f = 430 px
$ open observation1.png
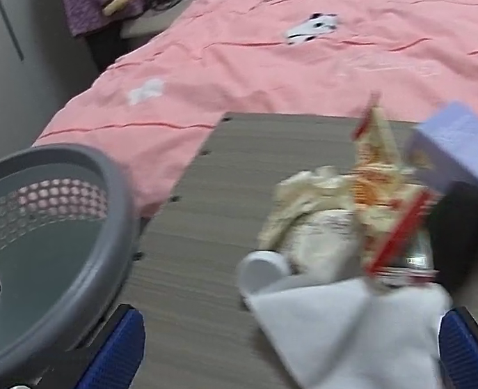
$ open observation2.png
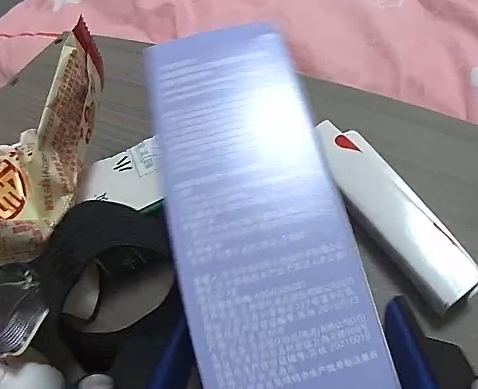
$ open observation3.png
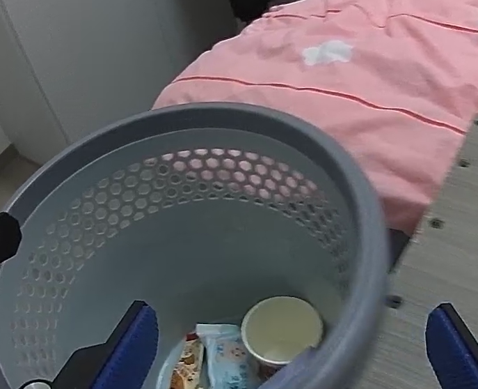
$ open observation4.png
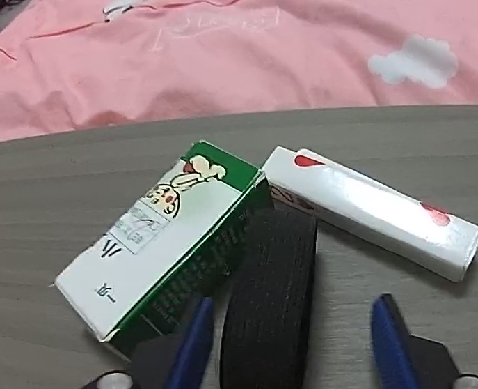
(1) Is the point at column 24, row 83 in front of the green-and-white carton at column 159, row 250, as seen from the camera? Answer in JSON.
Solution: {"result": false}
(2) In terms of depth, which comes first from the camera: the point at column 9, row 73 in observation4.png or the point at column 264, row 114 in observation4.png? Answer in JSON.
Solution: {"result": "point at column 264, row 114 in observation4.png"}
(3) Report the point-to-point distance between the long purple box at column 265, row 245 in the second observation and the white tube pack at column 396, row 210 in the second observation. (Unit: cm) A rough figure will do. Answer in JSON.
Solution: {"result_cm": 6}
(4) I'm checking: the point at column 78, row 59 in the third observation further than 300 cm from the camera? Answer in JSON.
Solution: {"result": false}
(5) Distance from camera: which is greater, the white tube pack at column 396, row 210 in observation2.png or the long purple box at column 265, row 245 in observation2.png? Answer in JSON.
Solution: {"result": "white tube pack"}
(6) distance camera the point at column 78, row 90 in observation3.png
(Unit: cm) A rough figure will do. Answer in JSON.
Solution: {"result_cm": 125}
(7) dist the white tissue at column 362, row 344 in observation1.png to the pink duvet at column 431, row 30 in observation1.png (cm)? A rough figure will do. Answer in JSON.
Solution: {"result_cm": 59}
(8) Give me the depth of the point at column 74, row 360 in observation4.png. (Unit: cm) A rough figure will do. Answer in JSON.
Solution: {"result_cm": 15}
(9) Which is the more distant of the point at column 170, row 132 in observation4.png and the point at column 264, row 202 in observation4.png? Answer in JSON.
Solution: {"result": "point at column 170, row 132 in observation4.png"}
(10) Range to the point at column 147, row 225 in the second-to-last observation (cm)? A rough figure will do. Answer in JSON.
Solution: {"result_cm": 38}
